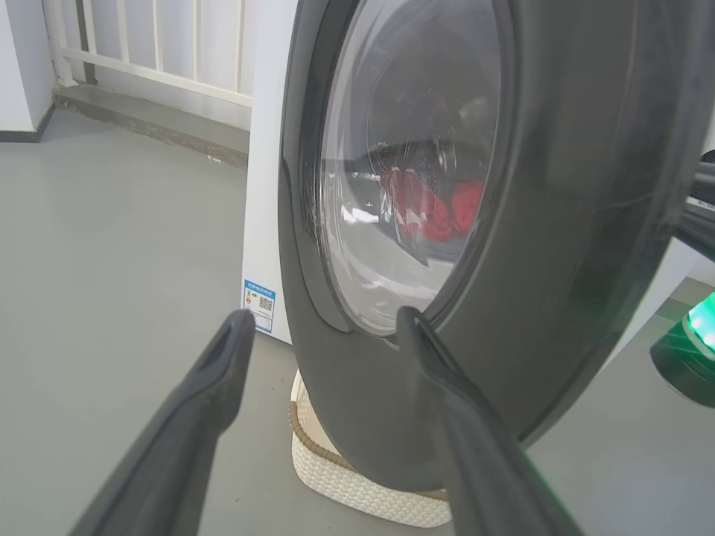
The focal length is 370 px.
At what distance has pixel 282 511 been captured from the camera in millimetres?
481

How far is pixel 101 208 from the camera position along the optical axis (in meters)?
0.94

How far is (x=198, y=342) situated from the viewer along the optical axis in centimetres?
66.1

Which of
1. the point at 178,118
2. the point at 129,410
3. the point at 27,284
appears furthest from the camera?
the point at 178,118

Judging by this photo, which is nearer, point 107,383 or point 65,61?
point 107,383

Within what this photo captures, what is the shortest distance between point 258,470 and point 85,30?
61.47 inches

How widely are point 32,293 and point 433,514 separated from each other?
80.2 cm

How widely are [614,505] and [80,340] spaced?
0.93 meters

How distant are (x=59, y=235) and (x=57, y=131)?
2.714 feet

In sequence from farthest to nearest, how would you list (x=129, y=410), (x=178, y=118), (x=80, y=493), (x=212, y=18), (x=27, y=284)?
(x=178, y=118), (x=212, y=18), (x=27, y=284), (x=129, y=410), (x=80, y=493)

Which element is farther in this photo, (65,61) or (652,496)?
(65,61)

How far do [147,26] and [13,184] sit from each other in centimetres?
65.7

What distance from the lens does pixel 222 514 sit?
458mm

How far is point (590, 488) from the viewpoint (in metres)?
0.62

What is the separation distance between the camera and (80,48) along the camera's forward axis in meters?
1.22

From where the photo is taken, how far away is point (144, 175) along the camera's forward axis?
1.14m

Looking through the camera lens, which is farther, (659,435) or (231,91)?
(231,91)

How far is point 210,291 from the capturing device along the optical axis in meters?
0.77

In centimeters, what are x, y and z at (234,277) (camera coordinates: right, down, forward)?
(-28.6, 2.3, 82.3)

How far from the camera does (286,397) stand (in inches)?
24.49

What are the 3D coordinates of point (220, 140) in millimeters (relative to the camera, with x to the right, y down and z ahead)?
(-466, -434, 1197)

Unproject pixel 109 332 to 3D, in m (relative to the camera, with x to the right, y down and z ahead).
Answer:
(-0.457, 0.120, 0.631)

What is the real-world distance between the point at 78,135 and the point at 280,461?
1.49 metres
